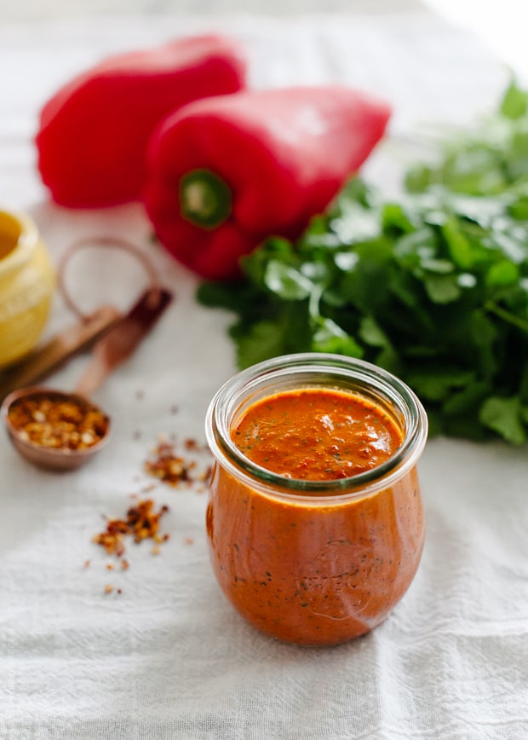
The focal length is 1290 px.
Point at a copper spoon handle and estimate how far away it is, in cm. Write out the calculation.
Position in the image: (123, 338)
Endpoints: (78, 393), (164, 289)
Apparent size = √((164 - 78)² + (393 - 289)²) = 135 px
True size ≈ 5.6 cm
Depth = focal length · true size / apparent size = 1290 · 5.6 / 135 = 53.5 cm
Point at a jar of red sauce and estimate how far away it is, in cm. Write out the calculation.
Position in the image: (316, 496)
Endpoints: (313, 644), (316, 355)
Apparent size = √((316 - 313)² + (644 - 355)²) = 289 px
True size ≈ 8.8 cm
Depth = focal length · true size / apparent size = 1290 · 8.8 / 289 = 39.3 cm
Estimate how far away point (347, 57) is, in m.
0.76
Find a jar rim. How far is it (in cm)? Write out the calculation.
Position in the image: (326, 371)
Endpoints: (205, 422), (427, 429)
Apparent size = √((427 - 205)² + (429 - 422)²) = 222 px
True size ≈ 6.8 cm
Depth = focal length · true size / apparent size = 1290 · 6.8 / 222 = 39.5 cm
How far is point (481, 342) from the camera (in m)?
0.48
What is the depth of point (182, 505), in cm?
46.1
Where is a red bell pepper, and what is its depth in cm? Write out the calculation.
Position in the image: (254, 169)
Endpoints: (152, 222), (380, 101)
Apparent size = √((380 - 152)² + (222 - 101)²) = 258 px
True size ≈ 11.5 cm
Depth = focal length · true size / apparent size = 1290 · 11.5 / 258 = 57.5 cm
